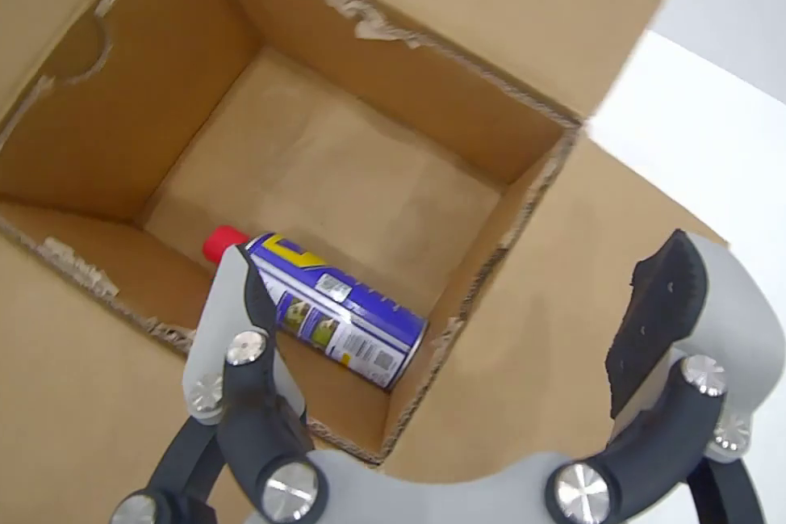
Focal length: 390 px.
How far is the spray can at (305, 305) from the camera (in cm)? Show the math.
Real span ≈ 6.0 cm
Opposite edges: (289, 333), (329, 265)
Span in the image = √((329 − 289)² + (333 − 265)²) = 79 px
Distance from the camera = focal length × real span ÷ span in the image = 390 × 6.0 ÷ 79 = 29.6 cm
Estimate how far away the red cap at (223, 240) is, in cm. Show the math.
Real span ≈ 3.3 cm
Opposite edges: (204, 255), (237, 230)
Span in the image = √((237 − 204)² + (255 − 230)²) = 41 px
Distance from the camera = focal length × real span ÷ span in the image = 390 × 3.3 ÷ 41 = 31.4 cm
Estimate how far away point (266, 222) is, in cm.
37.0
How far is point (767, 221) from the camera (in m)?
0.405
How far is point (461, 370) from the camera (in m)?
0.222
